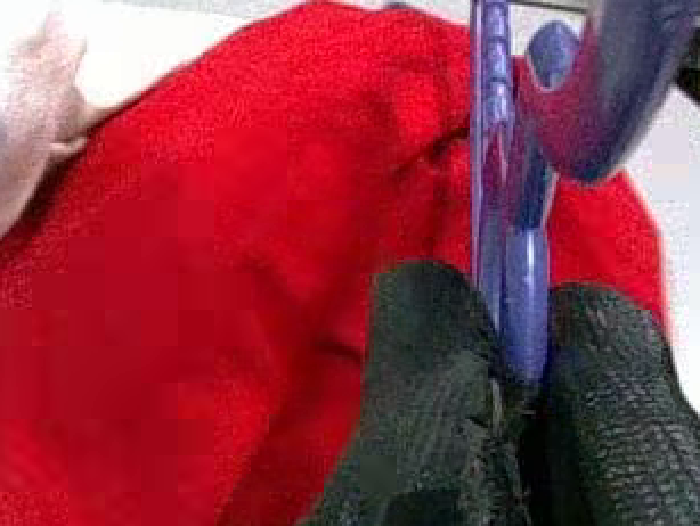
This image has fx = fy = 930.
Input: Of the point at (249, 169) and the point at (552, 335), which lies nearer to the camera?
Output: the point at (552, 335)
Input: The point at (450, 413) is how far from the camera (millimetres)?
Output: 67 millimeters
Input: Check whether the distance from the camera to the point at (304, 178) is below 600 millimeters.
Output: yes
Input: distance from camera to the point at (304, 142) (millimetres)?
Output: 256 millimeters
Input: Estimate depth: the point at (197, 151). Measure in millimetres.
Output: 255 millimeters
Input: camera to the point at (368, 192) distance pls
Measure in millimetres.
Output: 249 millimeters
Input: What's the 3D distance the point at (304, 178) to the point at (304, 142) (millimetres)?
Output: 13 millimeters
